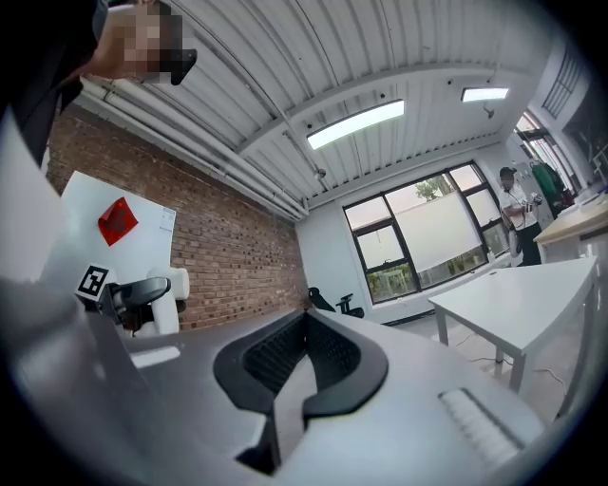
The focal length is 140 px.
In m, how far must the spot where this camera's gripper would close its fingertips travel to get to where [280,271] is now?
2.14

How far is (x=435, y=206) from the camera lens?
7.554 feet

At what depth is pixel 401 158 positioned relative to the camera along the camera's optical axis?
2.26 meters

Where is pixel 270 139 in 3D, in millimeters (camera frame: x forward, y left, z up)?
(1387, 436, 1121)

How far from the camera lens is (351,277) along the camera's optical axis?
2.50 m

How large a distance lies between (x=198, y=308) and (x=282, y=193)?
1.79m

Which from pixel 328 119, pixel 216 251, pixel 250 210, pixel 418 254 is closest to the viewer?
pixel 216 251

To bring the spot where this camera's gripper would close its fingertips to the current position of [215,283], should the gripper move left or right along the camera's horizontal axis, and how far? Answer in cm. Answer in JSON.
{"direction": "left", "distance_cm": 86.3}

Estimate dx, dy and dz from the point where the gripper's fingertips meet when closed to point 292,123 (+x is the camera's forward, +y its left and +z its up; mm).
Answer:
(1153, 171, 1262)

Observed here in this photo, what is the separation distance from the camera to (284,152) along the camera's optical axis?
5.966 feet

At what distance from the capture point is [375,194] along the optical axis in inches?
110.54

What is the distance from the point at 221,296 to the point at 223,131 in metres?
1.80

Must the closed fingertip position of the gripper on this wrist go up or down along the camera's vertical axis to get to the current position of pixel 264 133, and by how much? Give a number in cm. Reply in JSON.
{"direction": "up", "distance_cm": 121.0}

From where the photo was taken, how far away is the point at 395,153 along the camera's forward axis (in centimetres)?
213.5

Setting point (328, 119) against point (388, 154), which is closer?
point (328, 119)

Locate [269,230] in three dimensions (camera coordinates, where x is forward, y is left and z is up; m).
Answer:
(2.251, 0.640, 0.138)

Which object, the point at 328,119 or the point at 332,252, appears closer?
the point at 328,119

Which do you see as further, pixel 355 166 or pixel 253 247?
pixel 355 166

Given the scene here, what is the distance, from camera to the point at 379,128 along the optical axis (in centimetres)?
163.0

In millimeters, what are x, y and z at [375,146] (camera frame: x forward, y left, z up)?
(1956, -1076, 1491)

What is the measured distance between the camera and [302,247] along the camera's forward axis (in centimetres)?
300.2

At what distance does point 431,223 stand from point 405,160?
134.0cm

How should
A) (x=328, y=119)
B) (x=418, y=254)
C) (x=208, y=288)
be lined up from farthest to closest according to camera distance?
(x=418, y=254)
(x=328, y=119)
(x=208, y=288)

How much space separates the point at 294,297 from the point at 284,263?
1.943 feet

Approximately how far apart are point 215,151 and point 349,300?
2.76 metres

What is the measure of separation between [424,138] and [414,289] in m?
2.74

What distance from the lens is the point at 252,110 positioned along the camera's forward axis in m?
1.17
